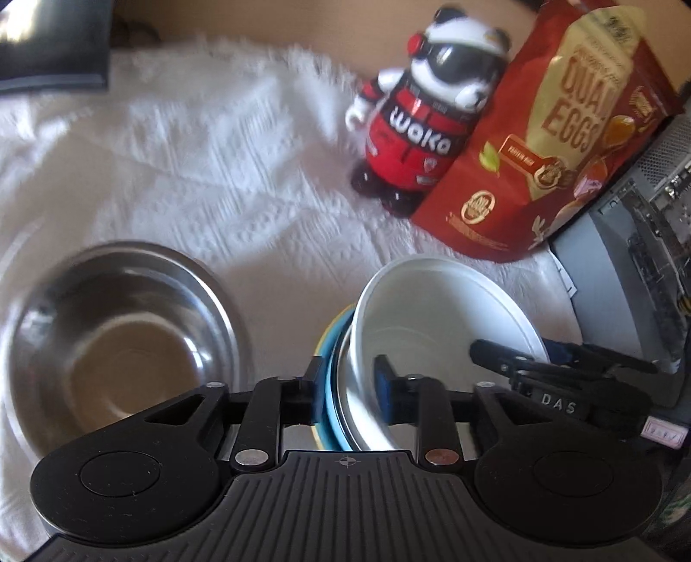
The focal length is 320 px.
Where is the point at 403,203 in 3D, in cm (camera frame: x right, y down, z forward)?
(6.5, -9.3, 36.6)

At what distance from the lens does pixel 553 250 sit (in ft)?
1.42

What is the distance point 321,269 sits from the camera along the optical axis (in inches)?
11.91

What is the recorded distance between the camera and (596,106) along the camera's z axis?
0.657ft

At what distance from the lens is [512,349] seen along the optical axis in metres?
0.18

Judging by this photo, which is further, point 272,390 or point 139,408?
point 139,408

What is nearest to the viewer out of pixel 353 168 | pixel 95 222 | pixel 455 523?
pixel 455 523

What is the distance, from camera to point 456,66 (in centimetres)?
21.1

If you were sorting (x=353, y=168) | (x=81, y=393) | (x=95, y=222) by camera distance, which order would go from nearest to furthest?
(x=81, y=393)
(x=95, y=222)
(x=353, y=168)

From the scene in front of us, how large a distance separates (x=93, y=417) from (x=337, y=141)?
0.38 metres

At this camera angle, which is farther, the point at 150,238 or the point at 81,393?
the point at 150,238

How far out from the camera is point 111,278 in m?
0.18

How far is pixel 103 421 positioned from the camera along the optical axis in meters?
0.17

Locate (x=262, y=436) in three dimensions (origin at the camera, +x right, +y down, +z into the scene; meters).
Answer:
(-0.020, 0.035, 0.067)

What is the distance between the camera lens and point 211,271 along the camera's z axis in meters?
0.26

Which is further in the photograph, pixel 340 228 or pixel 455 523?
pixel 340 228

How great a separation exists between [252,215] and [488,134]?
0.24 m

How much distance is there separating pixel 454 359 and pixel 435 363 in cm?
1.4

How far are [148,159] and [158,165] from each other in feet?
0.04

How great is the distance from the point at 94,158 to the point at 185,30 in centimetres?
20.6

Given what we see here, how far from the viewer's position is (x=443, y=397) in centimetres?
8.4

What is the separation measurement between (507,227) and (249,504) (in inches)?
14.28

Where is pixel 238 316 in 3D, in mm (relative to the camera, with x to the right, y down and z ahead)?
(-68, 20, 192)
